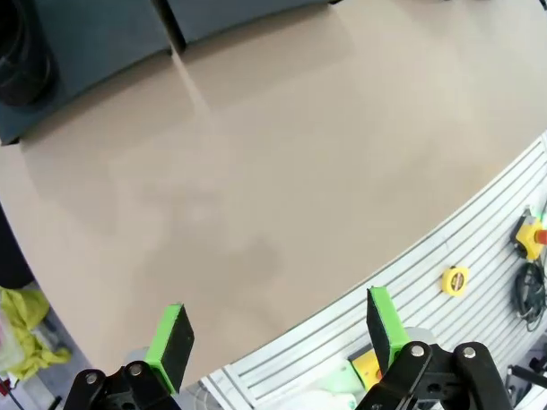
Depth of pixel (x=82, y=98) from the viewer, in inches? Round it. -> Looks like 13 inches.
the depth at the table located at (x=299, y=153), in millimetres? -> The depth is 385 millimetres.
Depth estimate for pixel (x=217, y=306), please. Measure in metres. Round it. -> Depth: 0.36 metres.
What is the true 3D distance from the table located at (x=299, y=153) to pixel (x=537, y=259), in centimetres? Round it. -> Estimated: 73 centimetres.
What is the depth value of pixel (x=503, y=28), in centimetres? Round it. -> Looks like 48 centimetres.
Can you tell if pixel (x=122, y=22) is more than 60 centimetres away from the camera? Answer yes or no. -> no
